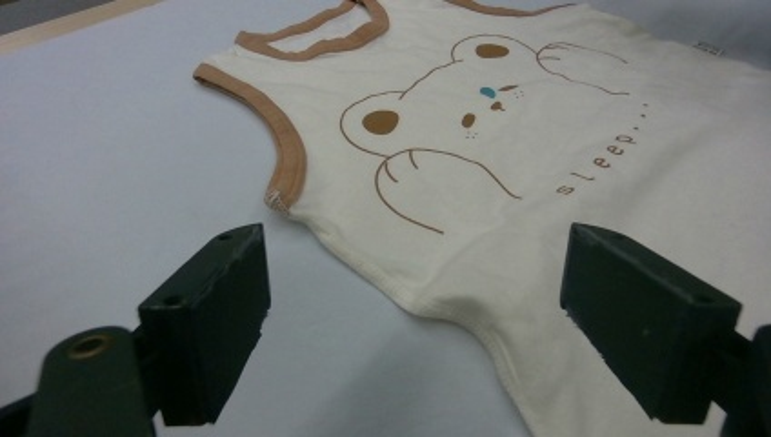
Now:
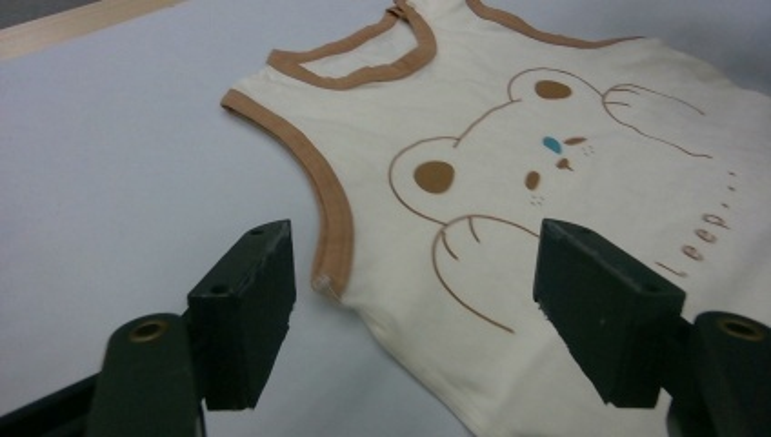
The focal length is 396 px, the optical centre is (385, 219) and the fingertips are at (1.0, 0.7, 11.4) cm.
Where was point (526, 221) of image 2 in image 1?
[460, 150]
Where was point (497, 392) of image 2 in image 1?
[425, 276]
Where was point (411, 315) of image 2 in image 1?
[354, 224]
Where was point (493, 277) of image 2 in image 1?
[428, 194]
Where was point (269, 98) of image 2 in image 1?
[236, 69]
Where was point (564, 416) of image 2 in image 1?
[477, 281]
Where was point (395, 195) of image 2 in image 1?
[345, 137]
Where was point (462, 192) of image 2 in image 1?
[405, 132]
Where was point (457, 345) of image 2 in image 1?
[392, 244]
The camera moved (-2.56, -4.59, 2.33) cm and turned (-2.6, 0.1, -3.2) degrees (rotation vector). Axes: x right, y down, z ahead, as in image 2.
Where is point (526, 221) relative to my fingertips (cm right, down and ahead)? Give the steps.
Match in image 1: (460, 150)
Lens distortion: small
Without the rotation = (460, 150) rotated by (2.6, -0.1, 3.2) degrees = (464, 136)
Parallax in y = 136 − 221 = -85 px
Pixels from centre = 136 − 219 = -83 px
Depth = (focal length × move down − pixels from centre × move ahead) / parallax = (396 × (-4.59) − (-83) × 2.33) / (-85) = (-1817.64 − (-193.39)) / (-85) = -1624.25 / (-85) = 19.1 cm
Right of the camera = (x − centre x) × depth / focal length = (526 − 385) × 19.1 / 396 = 6.8 cm
Down from the camera = (y − centre y) × depth / focal length = (221 − 219) × 19.1 / 396 = 0.1 cm
From the fingertips = (right, down, depth) − fingertips = (6.8, 0.1, 19.1) − (1.0, 0.7, 11.4) = (5.8, -0.6, 7.7) cm
Between the fingers? no
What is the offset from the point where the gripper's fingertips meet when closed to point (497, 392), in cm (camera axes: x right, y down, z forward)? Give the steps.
Match in image 1: (425, 276)
Lens distortion: small
Without the rotation = (425, 276) rotated by (2.6, -0.1, 3.2) degrees = (421, 260)
Parallax in y = 260 − 392 = -132 px
Pixels from centre = 260 − 219 = 41 px
Depth = (focal length × move down − pixels from centre × move ahead) / parallax = (396 × (-4.59) − 41 × 2.33) / (-132) = (-1817.64 − 95.53) / (-132) = -1913.17 / (-132) = 14.5 cm
Right of the camera = (x − centre x) × depth / focal length = (497 − 385) × 14.5 / 396 = 4.1 cm
Down from the camera = (y − centre y) × depth / focal length = (392 − 219) × 14.5 / 396 = 6.3 cm
From the fingertips = (right, down, depth) − fingertips = (4.1, 6.3, 14.5) − (1.0, 0.7, 11.4) = (3.1, 5.6, 3.1) cm
Between the fingers? no
